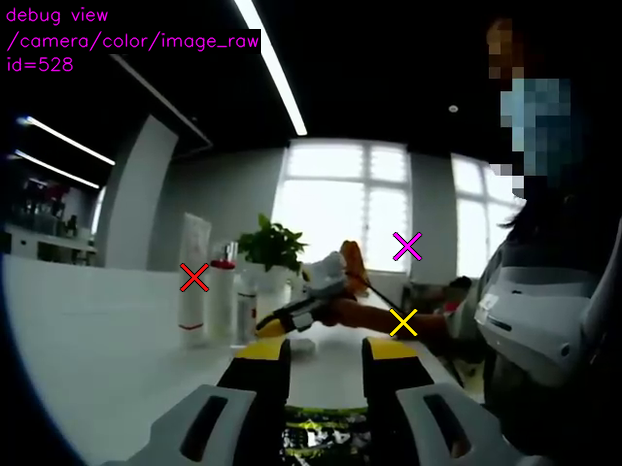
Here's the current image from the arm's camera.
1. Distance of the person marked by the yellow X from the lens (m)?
around 0.37 m
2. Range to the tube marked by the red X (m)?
around 0.24 m
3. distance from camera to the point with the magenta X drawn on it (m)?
around 2.34 m
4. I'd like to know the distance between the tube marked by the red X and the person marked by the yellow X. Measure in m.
around 0.37 m
